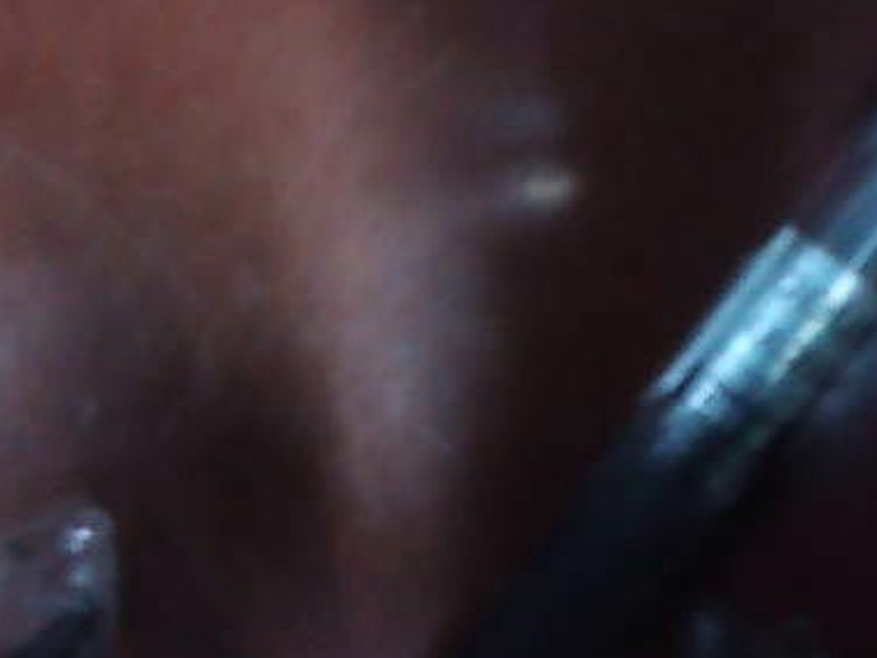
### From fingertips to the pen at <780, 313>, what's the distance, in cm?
The gap between the jaw tips and the pen at <780, 313> is about 4.5 centimetres.

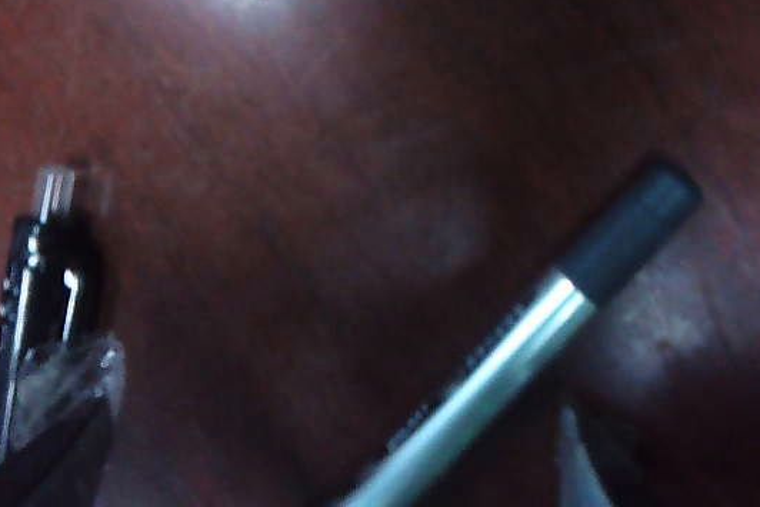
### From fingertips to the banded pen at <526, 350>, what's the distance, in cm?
The gap between the jaw tips and the banded pen at <526, 350> is about 3.1 centimetres.

